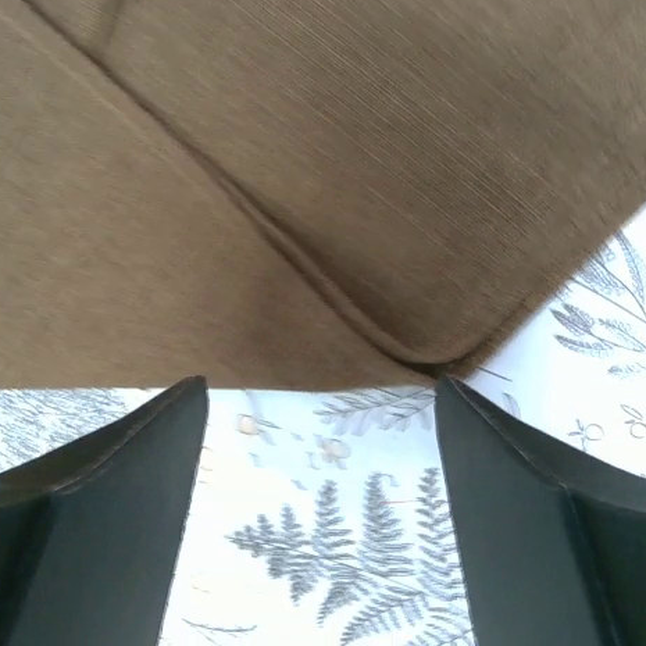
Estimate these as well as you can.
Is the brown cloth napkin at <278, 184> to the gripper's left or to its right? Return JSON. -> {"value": "left"}
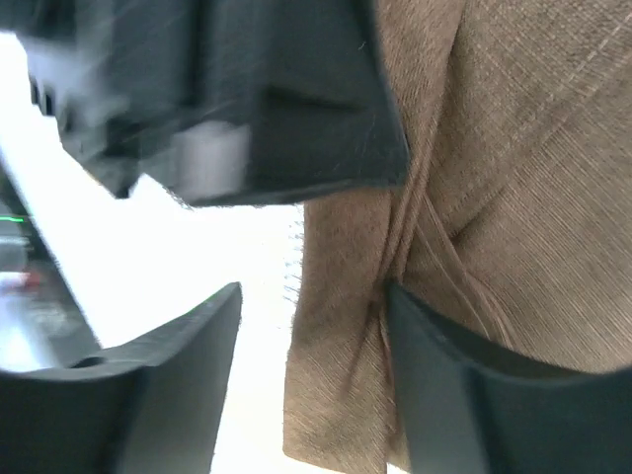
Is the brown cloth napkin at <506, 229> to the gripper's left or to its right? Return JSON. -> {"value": "right"}
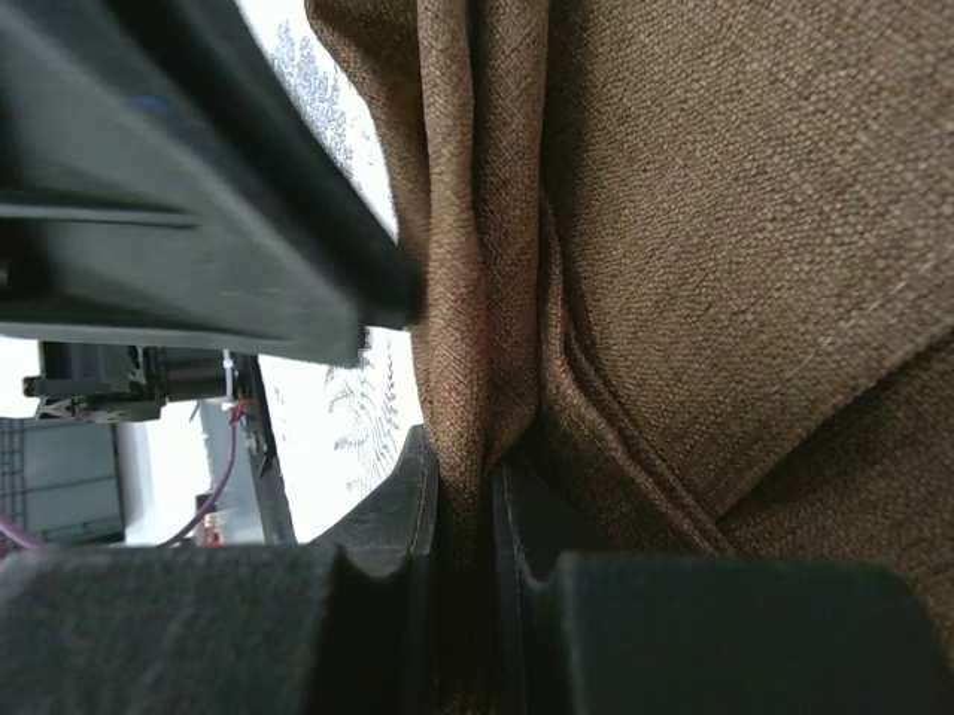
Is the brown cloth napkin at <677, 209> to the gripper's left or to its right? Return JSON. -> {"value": "right"}
